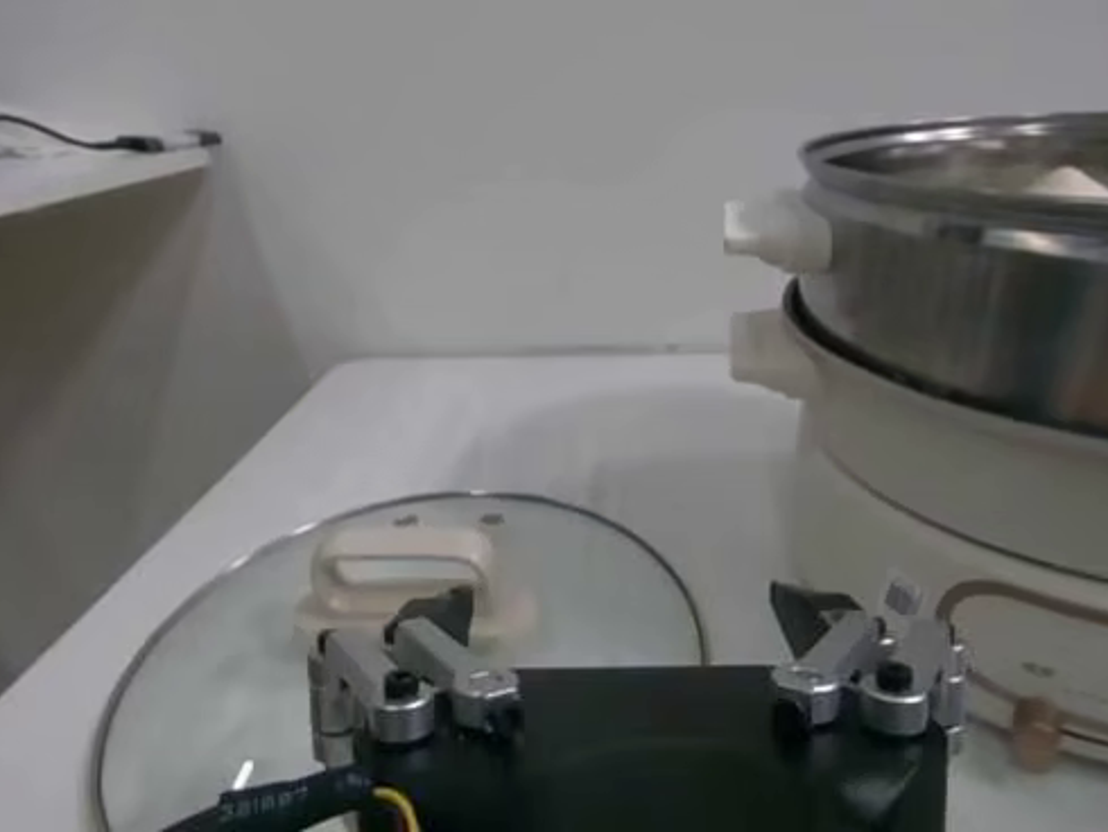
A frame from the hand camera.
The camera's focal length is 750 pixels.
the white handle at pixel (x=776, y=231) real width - 4.5 cm.
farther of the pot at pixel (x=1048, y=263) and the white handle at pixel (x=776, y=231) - The white handle.
